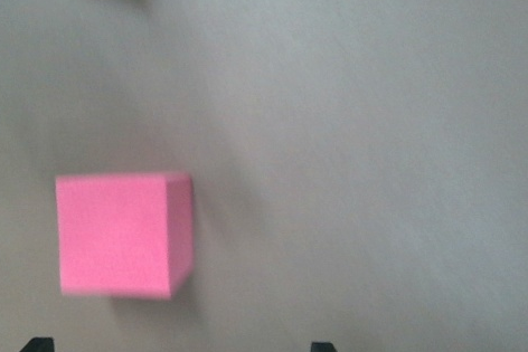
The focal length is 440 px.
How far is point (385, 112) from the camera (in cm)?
24.6
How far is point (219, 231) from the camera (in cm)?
26.9
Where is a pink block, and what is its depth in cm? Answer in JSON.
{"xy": [123, 224], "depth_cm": 21.8}
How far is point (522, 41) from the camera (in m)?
0.229
